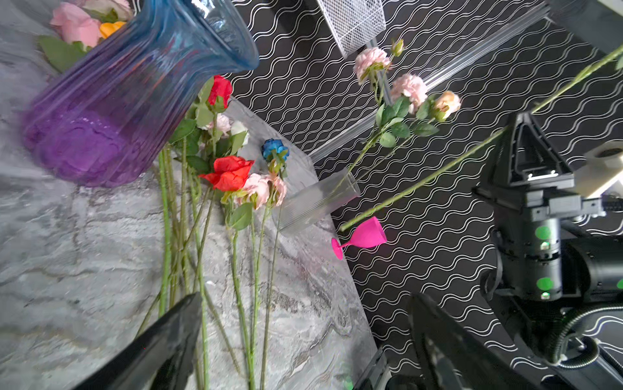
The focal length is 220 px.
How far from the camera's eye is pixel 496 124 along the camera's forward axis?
27.77 inches

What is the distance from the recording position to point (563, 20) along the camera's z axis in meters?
0.677

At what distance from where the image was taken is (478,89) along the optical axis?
0.768m

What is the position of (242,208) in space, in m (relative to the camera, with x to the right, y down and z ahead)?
(-0.106, 0.040, 0.362)

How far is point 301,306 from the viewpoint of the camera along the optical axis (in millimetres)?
461

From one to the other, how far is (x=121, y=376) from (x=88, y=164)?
0.766 ft

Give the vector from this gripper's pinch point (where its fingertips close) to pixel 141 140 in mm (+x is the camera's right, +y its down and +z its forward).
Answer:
(-163, -90, 123)

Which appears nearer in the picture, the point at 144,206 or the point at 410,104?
the point at 144,206

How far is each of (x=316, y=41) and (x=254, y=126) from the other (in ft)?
0.934

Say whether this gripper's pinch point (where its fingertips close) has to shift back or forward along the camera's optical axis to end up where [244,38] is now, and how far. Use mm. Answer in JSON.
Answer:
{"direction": "forward", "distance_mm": 119}

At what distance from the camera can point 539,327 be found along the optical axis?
256 millimetres

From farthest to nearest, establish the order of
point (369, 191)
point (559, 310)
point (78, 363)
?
point (369, 191)
point (559, 310)
point (78, 363)

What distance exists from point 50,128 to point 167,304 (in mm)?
191

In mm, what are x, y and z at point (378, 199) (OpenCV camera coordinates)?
(277, 61, 844)

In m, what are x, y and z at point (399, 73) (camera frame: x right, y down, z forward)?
(0.344, -0.374, 0.802)

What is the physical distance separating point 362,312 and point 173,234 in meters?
0.653

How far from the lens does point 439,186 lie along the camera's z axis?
0.744 meters

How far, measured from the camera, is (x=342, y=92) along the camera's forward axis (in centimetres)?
79.1

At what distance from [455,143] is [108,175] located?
0.902 metres

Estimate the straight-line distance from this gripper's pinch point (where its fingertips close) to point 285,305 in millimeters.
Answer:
369

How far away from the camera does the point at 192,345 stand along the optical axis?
87 mm

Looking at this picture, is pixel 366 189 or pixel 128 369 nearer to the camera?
pixel 128 369

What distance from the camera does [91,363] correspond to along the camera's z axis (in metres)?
0.185

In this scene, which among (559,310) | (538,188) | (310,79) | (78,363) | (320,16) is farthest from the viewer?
(310,79)

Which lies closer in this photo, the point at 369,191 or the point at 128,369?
the point at 128,369

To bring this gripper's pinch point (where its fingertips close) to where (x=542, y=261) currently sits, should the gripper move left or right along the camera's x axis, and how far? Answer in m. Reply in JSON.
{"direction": "right", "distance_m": 0.267}

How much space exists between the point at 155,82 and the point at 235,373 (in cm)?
32.8
